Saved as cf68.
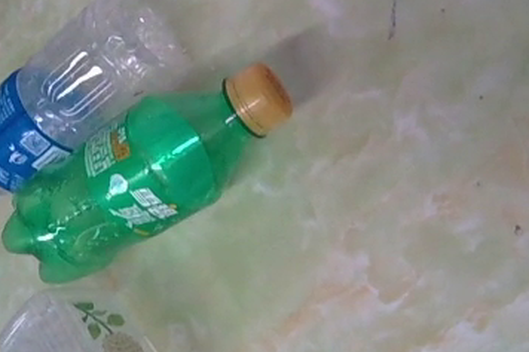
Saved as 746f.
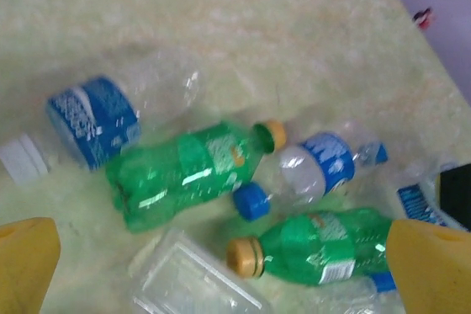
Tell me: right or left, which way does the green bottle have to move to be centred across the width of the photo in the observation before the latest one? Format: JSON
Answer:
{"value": "right"}
